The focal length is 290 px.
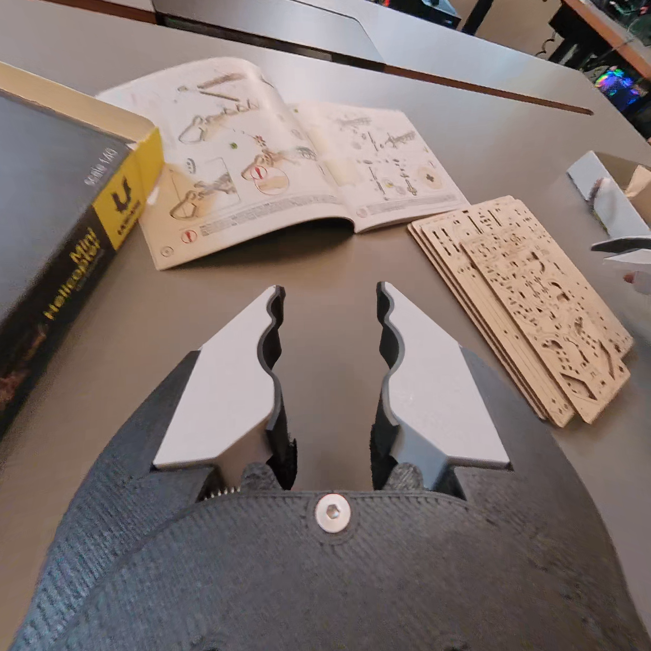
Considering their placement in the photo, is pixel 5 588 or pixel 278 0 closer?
pixel 5 588

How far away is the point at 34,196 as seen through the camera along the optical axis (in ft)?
0.397

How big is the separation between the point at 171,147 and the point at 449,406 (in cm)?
21.8

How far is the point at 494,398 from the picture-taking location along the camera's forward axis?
0.249 feet

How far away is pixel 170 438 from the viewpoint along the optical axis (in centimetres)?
6.8

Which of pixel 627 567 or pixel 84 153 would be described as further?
pixel 627 567

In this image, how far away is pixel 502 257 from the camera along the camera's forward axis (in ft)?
0.828

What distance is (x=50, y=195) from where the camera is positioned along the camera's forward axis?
0.403 ft

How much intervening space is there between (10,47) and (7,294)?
210 mm

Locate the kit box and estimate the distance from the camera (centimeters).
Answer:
(51, 242), 11.6 centimeters

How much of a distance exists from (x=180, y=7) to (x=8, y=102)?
232mm

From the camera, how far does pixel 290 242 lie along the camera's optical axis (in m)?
0.201

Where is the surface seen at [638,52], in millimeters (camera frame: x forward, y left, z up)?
(1205, -1375, 1200)

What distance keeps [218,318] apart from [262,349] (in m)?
0.081

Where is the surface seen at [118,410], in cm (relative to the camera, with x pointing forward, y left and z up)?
(13.4, 9.4, -3.8)

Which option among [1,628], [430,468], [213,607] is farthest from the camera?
[1,628]

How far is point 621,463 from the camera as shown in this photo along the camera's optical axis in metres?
0.219

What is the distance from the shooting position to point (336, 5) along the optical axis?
1.229ft
